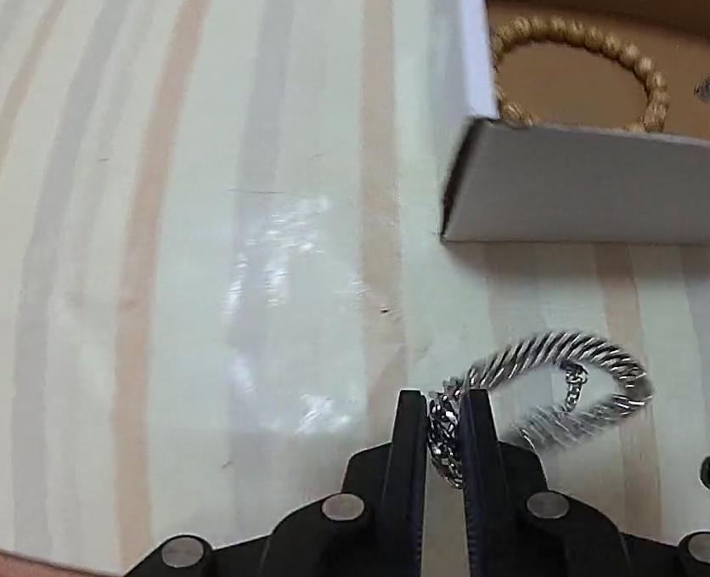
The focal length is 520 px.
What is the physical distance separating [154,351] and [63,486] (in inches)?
2.33

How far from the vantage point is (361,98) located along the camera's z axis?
0.604ft

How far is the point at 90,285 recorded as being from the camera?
16.7cm

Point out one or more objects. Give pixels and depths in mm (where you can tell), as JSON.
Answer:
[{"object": "white cardboard box", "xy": [673, 194], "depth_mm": 124}, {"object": "thick silver curb chain", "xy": [563, 372]}, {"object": "wooden bead bracelet", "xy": [648, 87]}, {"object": "striped table", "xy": [164, 168], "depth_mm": 178}]

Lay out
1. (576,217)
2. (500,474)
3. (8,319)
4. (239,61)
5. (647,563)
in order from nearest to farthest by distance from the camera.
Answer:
(647,563), (500,474), (576,217), (8,319), (239,61)

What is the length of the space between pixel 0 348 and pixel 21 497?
54mm

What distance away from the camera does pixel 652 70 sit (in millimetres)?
178

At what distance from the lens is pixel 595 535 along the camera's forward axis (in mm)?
62

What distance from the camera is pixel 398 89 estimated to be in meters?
0.185

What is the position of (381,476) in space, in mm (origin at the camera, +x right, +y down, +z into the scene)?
(4, 32, 84)

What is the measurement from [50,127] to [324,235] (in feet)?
0.434

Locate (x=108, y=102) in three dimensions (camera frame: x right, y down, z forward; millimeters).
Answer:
(-104, -74, 189)

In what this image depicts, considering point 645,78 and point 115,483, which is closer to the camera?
point 115,483

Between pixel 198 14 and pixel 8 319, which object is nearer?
pixel 8 319

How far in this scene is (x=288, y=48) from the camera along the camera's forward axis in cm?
19.2

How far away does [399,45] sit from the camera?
191 mm

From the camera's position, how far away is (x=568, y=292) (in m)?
0.161

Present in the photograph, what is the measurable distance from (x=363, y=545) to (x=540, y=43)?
0.643 feet
